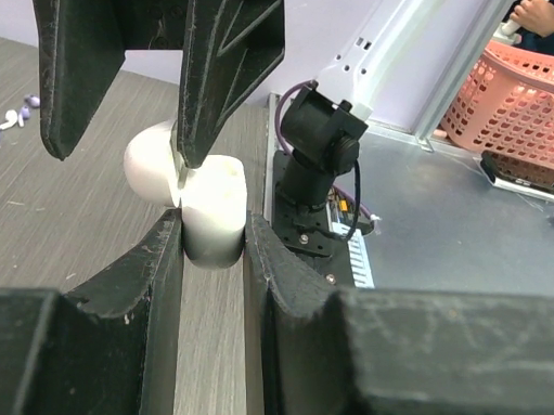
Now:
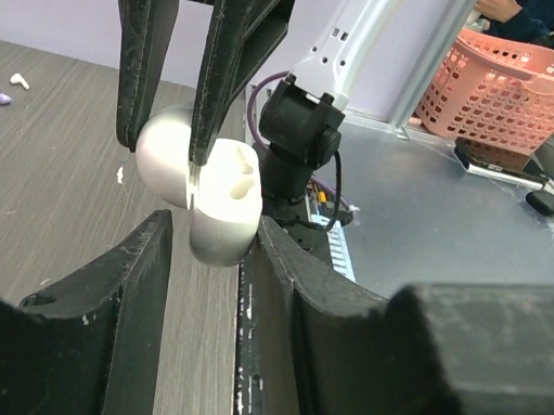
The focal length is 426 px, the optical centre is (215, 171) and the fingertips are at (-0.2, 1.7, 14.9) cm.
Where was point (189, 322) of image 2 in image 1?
[208, 321]
